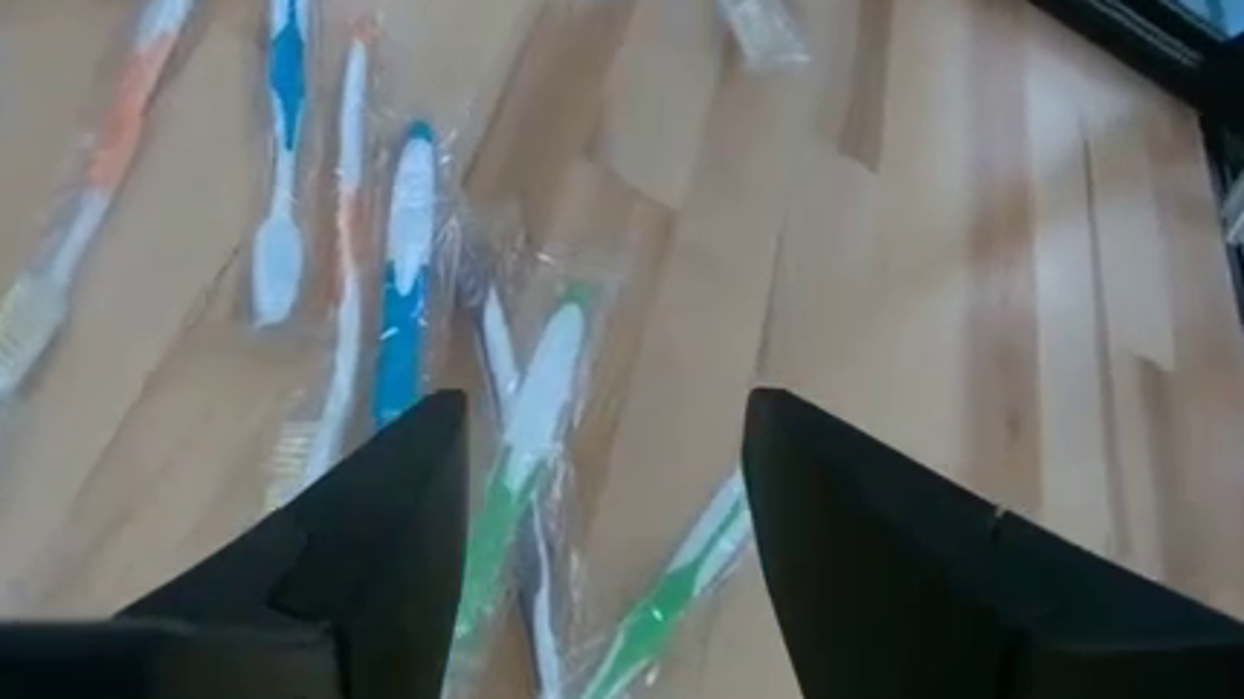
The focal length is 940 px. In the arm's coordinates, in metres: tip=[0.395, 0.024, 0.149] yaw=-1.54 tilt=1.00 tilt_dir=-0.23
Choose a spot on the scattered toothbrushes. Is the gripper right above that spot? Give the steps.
Scattered toothbrushes: at (288, 79)
Spot straight below the gripper: (338, 665)
Offset right in the image ~ -0.040 m
Offset up in the image ~ 0.176 m
Image right, in the arm's axes = (cos(yaw), sin(yaw)) = (cos(-1.54), sin(-1.54)) = (0.031, -1.000)
Image up, in the arm's axes = (-sin(yaw), cos(yaw)) = (1.000, 0.031)
Move = offset right * image right + offset up * image up = -0.040 * (0.031, -1.000) + 0.176 * (1.000, 0.031) = (0.175, 0.045) m
Goal = tip + move = (0.395, 0.024) + (0.175, 0.045) = (0.570, 0.069) m
Distance to move = sqrt(0.175**2 + 0.045**2) = 0.181 m
Lined up (within 0.02 m)? 0.181 >= 0.02, so no
